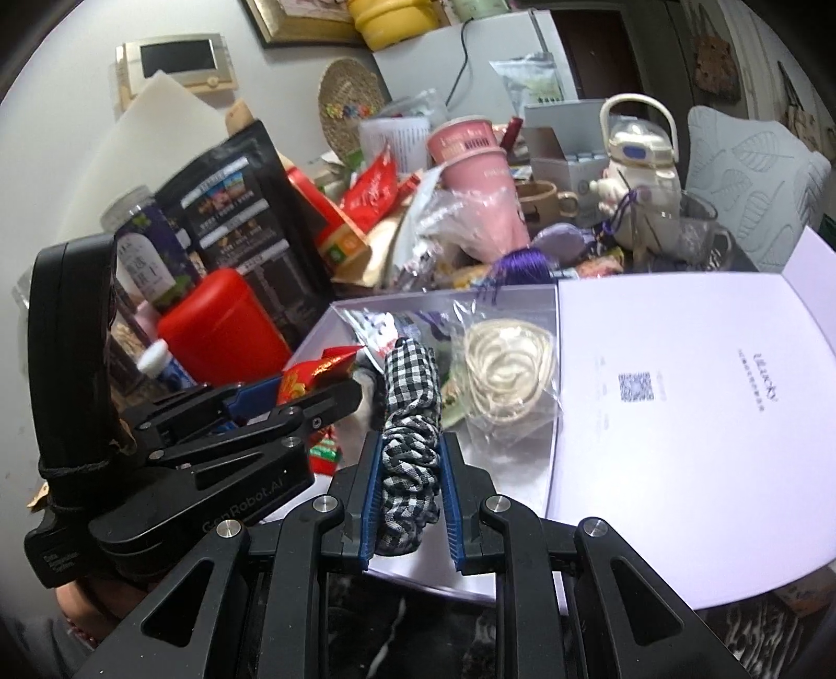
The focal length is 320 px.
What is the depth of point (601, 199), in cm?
30.1
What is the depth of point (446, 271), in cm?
29.0
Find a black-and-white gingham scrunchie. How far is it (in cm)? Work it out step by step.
Position in the image: (410, 418)
Endpoints: (382, 446), (438, 448)
Size in the image = √((438 − 382)² + (448 − 446)²) = 56 px
Real size ≈ 2.0 cm
Distance = focal length × real size ÷ size in the image = 320 × 2.0 ÷ 56 = 11.4 cm
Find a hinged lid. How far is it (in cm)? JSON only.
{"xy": [680, 391], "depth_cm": 12.1}
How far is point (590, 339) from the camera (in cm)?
17.4
